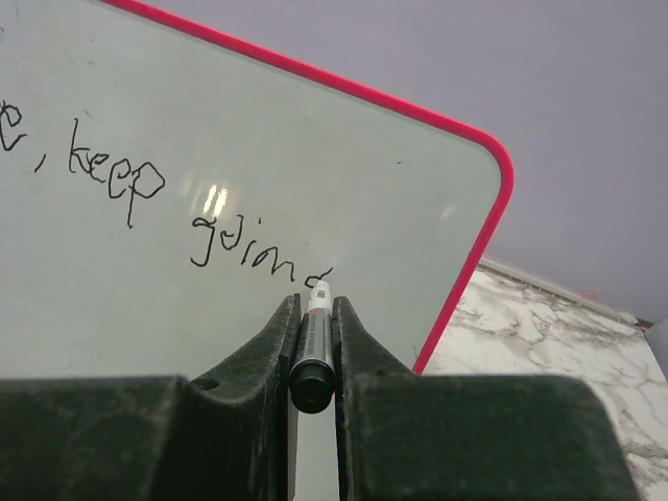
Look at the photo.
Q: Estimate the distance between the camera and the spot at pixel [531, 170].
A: approximately 56.3cm
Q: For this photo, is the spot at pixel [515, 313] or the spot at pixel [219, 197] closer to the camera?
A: the spot at pixel [219, 197]
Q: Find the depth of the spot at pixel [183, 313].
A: approximately 23.5cm
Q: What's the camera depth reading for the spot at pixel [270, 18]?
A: approximately 53.3cm
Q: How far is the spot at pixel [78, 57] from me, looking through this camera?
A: approximately 20.1cm
